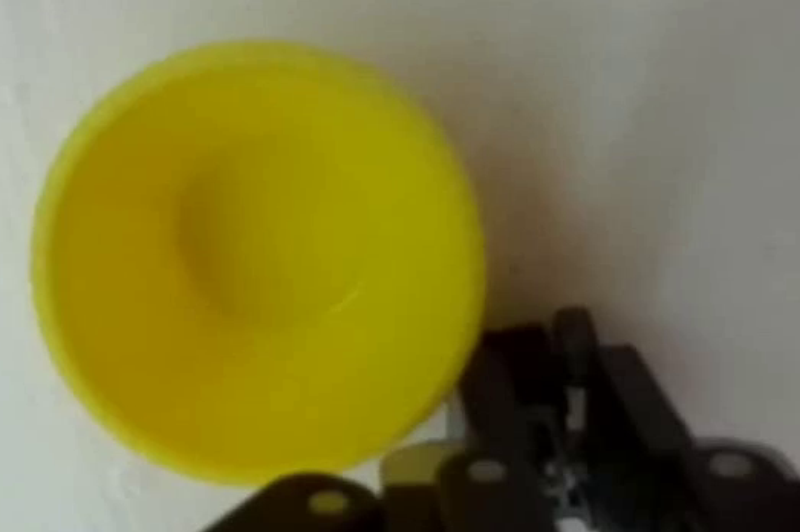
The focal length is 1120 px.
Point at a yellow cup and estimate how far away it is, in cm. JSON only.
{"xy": [257, 245], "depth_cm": 16.9}
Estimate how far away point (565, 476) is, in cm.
16.8
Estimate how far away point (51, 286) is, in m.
0.146
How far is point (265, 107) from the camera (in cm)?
15.4
